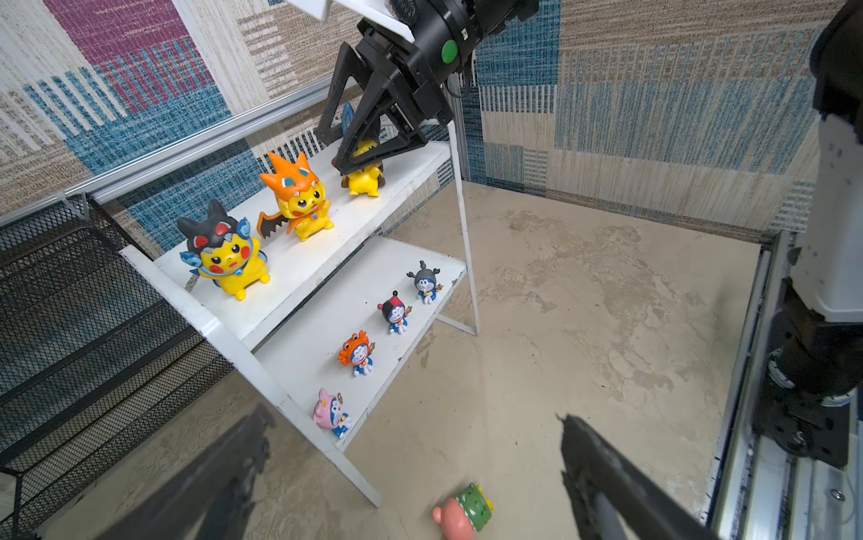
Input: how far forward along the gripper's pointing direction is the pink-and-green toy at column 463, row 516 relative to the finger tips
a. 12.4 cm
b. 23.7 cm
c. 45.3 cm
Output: a
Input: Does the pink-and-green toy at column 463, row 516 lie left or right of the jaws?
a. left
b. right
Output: b
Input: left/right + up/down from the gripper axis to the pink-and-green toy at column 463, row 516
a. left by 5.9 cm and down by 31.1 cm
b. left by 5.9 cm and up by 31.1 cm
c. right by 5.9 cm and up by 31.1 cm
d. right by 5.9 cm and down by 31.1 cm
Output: d
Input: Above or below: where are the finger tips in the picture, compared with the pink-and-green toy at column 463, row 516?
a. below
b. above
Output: b
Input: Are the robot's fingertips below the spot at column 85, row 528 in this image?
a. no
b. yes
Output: a
